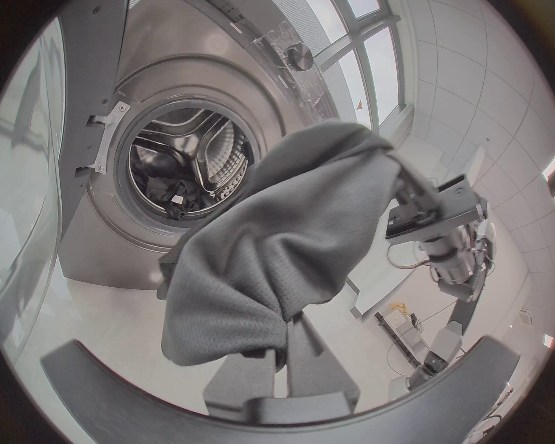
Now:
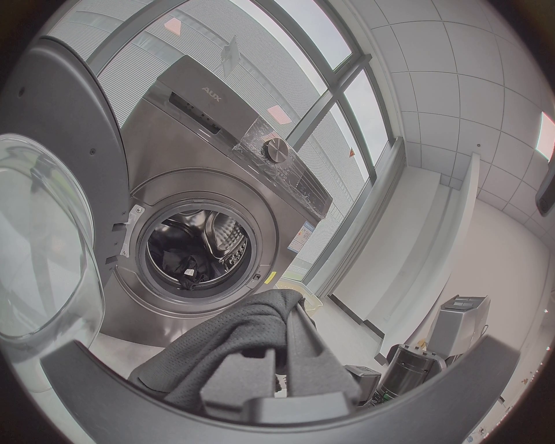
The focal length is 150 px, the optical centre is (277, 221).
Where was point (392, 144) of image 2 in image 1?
[401, 109]
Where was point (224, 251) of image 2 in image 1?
[215, 185]
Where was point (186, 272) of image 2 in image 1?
[173, 199]
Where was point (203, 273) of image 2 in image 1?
[194, 202]
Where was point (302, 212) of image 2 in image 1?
hidden
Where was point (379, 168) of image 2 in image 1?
[384, 129]
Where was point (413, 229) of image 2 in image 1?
hidden
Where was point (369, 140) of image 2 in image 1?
[380, 98]
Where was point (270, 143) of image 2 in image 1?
[295, 47]
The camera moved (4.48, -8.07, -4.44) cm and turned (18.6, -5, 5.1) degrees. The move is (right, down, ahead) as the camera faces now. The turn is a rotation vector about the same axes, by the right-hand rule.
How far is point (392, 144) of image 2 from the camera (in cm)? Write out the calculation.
Match in image 1: (401, 109)
Lens distortion: too large to triangulate
Depth ≈ 195.5 cm
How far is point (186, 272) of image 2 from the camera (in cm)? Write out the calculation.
Match in image 1: (173, 199)
Lens distortion: too large to triangulate
Depth ≈ 43.5 cm
